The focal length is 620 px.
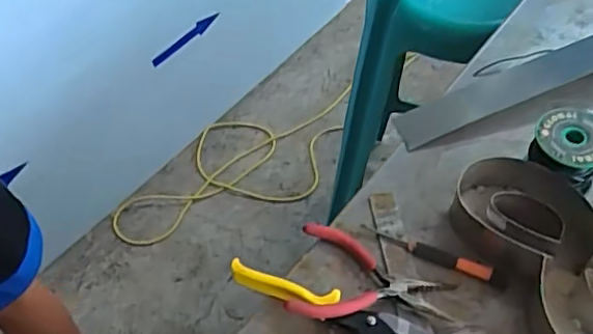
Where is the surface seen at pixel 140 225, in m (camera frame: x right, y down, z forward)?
(-0.376, 0.141, 1.498)

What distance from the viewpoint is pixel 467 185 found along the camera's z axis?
2.076ft

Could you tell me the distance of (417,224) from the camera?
623 millimetres

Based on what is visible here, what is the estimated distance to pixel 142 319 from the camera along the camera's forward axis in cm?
133.9

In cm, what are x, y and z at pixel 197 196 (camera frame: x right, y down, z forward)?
(-24.6, 7.3, 154.1)

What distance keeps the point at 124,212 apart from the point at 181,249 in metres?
0.18

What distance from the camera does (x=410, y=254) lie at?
0.60 m

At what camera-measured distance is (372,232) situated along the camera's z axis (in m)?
0.61

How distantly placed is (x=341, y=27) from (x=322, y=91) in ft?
1.18

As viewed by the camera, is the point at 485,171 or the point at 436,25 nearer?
the point at 485,171

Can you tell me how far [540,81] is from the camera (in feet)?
2.41

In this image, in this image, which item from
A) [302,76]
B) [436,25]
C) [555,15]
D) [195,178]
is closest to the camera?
[555,15]

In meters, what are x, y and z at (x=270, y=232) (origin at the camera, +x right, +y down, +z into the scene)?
(-0.063, 0.156, 1.474)

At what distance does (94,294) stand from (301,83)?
0.80 metres

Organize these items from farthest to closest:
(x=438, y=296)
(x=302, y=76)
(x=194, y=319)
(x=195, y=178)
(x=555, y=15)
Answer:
(x=302, y=76) → (x=195, y=178) → (x=194, y=319) → (x=555, y=15) → (x=438, y=296)

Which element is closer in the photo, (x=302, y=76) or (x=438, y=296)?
(x=438, y=296)

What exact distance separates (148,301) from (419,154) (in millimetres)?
877

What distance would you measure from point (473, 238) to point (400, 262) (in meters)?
0.08

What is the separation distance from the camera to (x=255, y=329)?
56.9 cm

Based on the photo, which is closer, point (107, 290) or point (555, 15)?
point (555, 15)

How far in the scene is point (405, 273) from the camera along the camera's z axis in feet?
1.95

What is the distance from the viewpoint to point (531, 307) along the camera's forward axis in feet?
1.83
